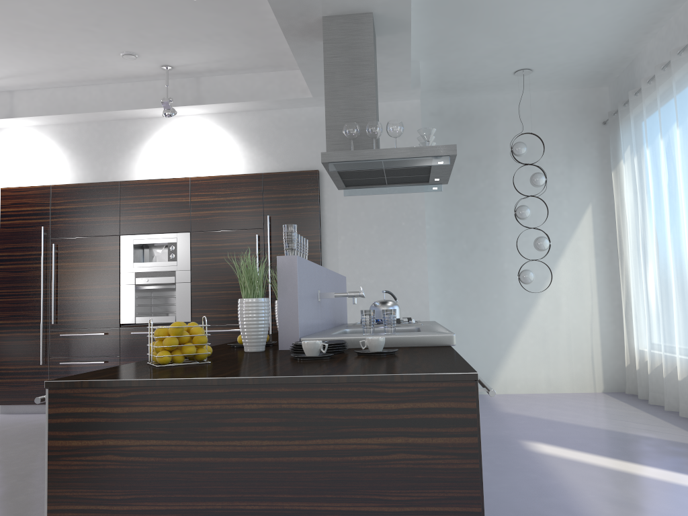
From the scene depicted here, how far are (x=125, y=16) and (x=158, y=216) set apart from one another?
2175 mm

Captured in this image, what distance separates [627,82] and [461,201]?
2138 millimetres

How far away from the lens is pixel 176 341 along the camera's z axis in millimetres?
2170

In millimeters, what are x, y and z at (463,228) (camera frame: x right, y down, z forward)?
(1407, -351, 6992)

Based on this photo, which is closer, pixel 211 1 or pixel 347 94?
pixel 347 94

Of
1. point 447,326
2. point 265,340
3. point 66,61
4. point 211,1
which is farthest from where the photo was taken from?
point 447,326

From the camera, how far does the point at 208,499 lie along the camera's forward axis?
1708 mm

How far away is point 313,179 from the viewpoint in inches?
247

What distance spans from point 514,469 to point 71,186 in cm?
541

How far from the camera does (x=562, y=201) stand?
689 centimetres

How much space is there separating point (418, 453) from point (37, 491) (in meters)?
2.94

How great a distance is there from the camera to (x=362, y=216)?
6259 mm

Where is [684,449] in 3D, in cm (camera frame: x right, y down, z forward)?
(233, 131, 408)

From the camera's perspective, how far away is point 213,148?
650 centimetres

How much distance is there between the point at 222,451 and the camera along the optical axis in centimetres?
171

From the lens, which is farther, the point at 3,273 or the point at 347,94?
the point at 3,273

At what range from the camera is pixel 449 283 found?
6.96 metres

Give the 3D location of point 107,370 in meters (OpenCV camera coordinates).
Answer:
(-0.82, 0.39, 2.06)

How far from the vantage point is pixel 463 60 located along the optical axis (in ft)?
19.9

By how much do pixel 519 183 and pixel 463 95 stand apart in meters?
1.24

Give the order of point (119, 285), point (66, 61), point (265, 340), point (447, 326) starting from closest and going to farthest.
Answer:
point (265, 340)
point (66, 61)
point (119, 285)
point (447, 326)

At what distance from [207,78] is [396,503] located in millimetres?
5498

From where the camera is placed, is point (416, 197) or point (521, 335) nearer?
point (416, 197)
